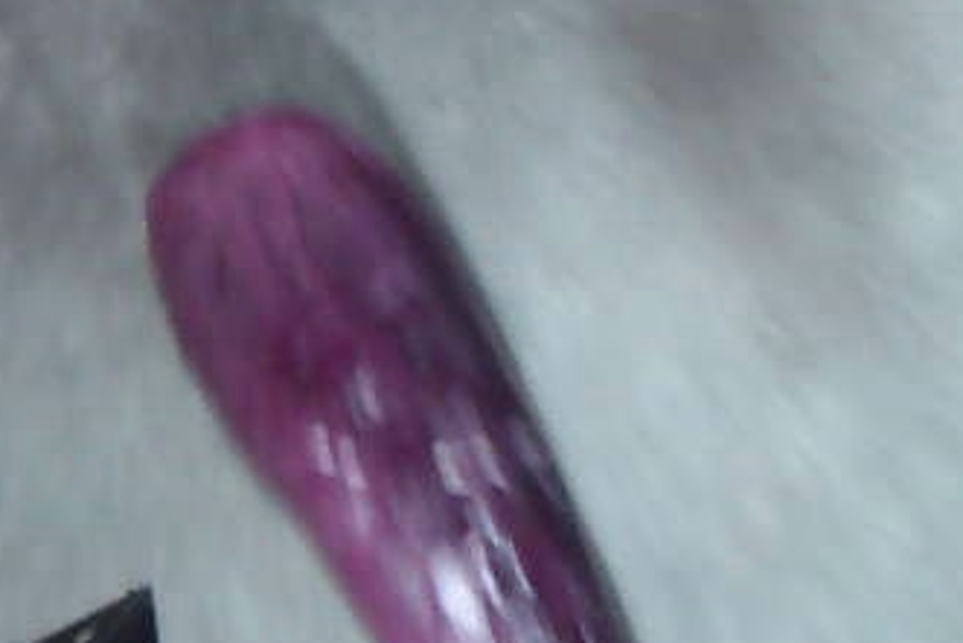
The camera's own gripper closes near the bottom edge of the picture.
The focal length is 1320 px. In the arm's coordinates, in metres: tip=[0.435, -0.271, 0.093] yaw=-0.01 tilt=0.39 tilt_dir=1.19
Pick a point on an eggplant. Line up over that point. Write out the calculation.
Eggplant: at (423, 565)
Spot straight below the gripper: (554, 559)
Offset right in the image ≈ -0.018 m
Offset up in the image ≈ 0.000 m
Image right, in the arm's axes = (cos(yaw), sin(yaw)) = (cos(-0.01), sin(-0.01)) = (1.000, -0.010)
Image up, in the arm's axes = (-sin(yaw), cos(yaw)) = (0.010, 1.000)
Move = offset right · image right + offset up · image up = -0.018 · (1.000, -0.010) + 0.000 · (0.010, 1.000) = (-0.018, 0.000) m
New position = tip + move = (0.435, -0.271) + (-0.018, 0.000) = (0.417, -0.271) m
Distance to move = √((-0.018)² + 0.000²) = 0.018 m
Lined up before the move (within 0.02 m)? 0.018 < 0.02, so yes
